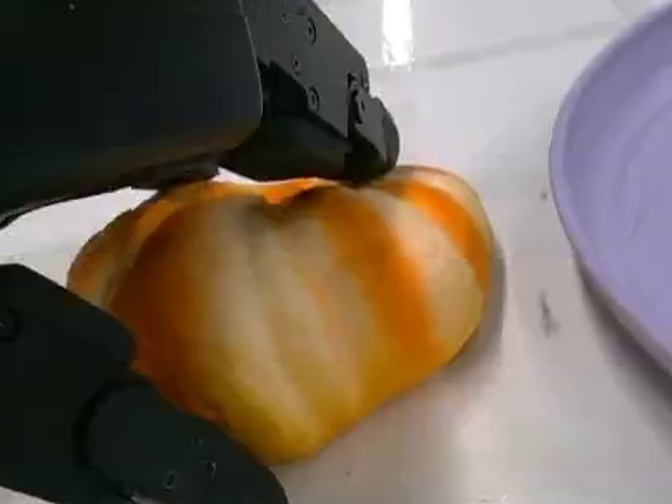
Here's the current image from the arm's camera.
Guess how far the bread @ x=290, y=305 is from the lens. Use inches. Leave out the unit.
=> 5.0
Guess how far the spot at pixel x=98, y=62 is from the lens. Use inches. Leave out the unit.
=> 2.7
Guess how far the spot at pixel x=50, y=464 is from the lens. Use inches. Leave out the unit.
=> 3.3
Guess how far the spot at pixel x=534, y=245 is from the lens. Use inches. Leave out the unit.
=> 7.1
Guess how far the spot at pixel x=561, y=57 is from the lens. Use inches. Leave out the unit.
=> 10.0
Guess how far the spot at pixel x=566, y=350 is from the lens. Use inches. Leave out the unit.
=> 6.0
